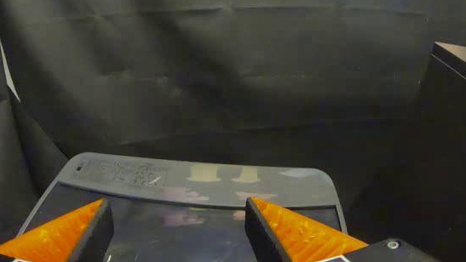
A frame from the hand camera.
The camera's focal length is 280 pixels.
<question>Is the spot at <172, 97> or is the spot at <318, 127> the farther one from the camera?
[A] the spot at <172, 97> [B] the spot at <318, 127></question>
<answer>[B] the spot at <318, 127></answer>
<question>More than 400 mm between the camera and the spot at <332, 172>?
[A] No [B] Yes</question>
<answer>[B] Yes</answer>
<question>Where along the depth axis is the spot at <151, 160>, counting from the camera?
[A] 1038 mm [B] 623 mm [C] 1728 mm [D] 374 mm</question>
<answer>[D] 374 mm</answer>
